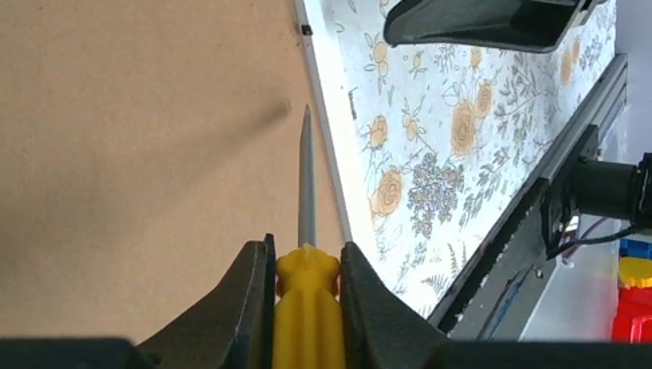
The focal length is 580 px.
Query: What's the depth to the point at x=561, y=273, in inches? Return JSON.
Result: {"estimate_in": 27.5}
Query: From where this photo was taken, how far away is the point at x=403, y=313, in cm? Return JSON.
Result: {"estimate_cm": 9.5}
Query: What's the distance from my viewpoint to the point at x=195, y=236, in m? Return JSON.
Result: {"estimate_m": 0.198}
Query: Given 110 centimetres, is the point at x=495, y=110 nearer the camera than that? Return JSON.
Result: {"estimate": true}
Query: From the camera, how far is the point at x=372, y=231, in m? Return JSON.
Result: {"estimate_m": 0.332}
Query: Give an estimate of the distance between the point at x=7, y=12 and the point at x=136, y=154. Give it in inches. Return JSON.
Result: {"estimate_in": 2.1}
